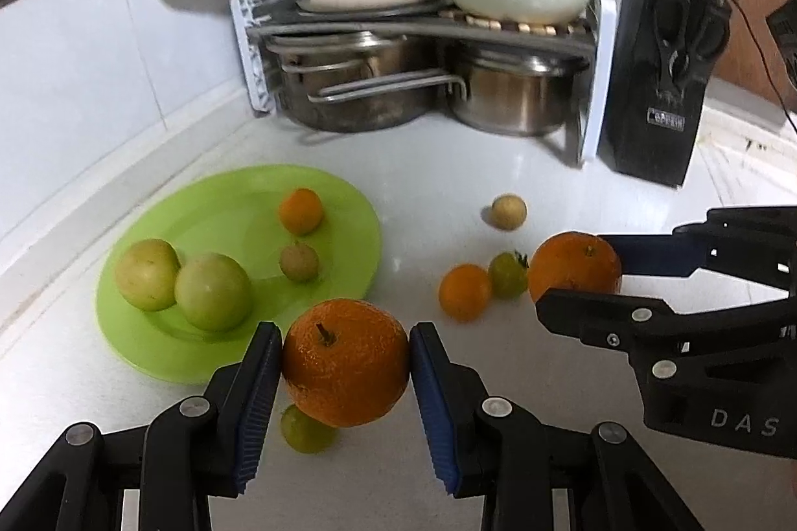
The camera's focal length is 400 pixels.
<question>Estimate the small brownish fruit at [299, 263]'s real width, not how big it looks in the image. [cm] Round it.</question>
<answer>3 cm</answer>
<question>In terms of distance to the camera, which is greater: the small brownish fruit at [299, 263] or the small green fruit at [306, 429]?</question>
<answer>the small brownish fruit</answer>
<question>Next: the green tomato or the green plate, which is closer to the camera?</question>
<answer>the green tomato</answer>
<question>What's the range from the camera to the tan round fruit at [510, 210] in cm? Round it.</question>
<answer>28 cm</answer>
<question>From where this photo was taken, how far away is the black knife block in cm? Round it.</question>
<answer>26 cm</answer>
